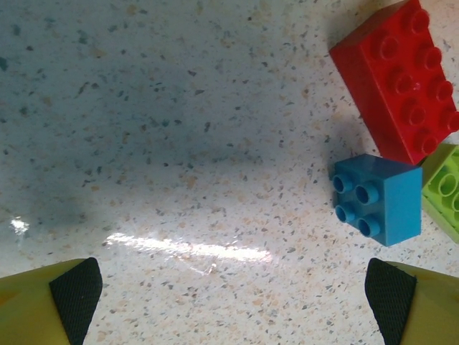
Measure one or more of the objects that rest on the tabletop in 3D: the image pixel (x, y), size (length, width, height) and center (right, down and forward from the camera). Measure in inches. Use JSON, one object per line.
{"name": "blue toy brick", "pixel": [380, 198], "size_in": [1.3, 0.9, 1.3], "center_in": [2.6, 0.4, 5.1]}

